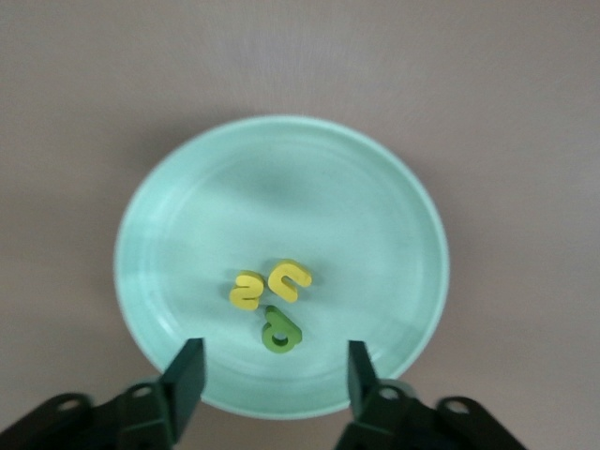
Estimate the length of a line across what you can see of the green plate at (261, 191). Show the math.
Real size ≈ 19.7 cm
Edge pixels: (141, 347), (420, 184)
Size in pixels = √((420 − 141)² + (347 − 184)²) = 323 px
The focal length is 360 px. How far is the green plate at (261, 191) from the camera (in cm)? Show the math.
Distance from the camera = focal length × real size / size in pixels = 360 × 19.7 / 323 = 22.0 cm
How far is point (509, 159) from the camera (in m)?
0.224
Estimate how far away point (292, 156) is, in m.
0.213
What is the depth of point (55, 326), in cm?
25.3
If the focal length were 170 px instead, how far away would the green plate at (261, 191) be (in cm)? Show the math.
Distance from the camera = focal length × real size / size in pixels = 170 × 19.7 / 323 = 10.4 cm
